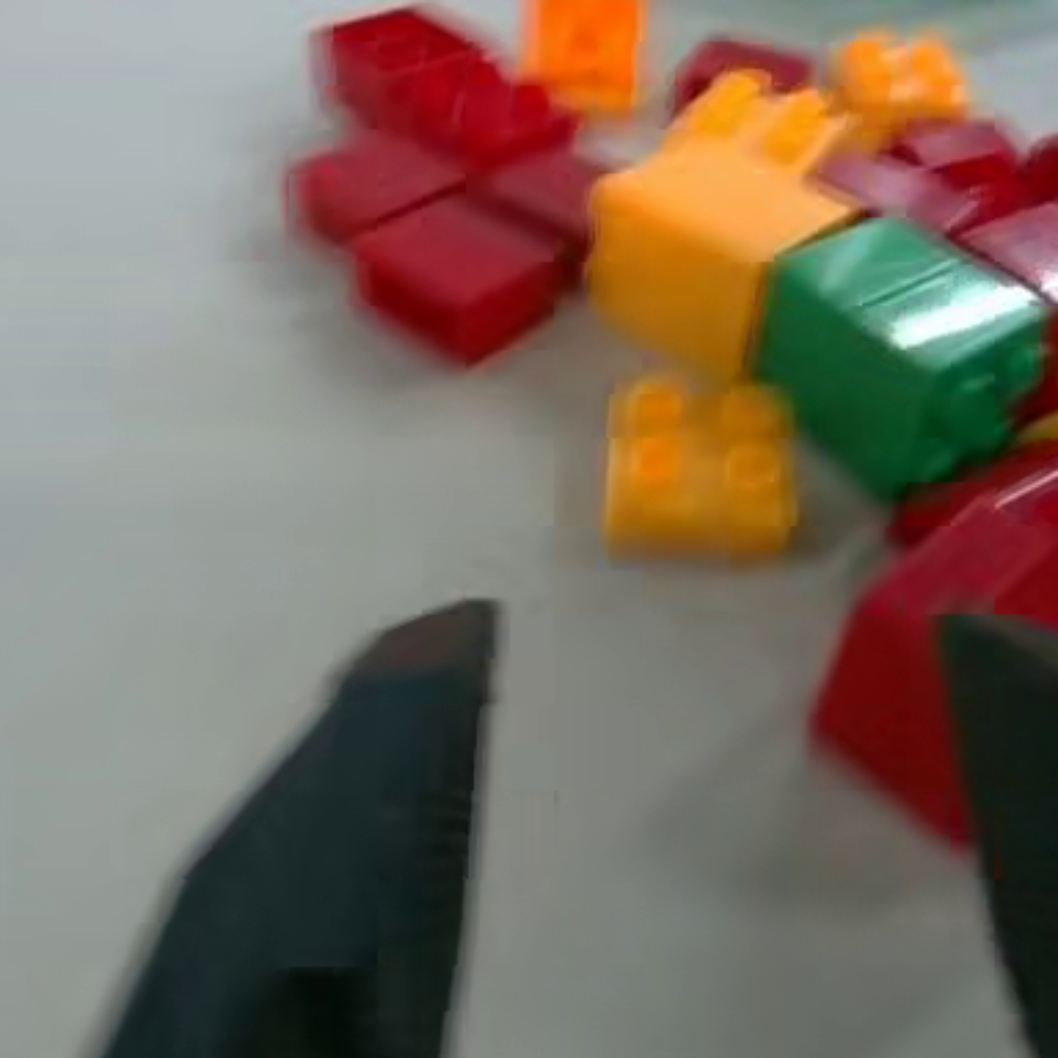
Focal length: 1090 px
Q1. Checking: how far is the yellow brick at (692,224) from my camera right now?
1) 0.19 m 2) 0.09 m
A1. 1

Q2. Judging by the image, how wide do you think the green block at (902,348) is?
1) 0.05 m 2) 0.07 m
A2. 1

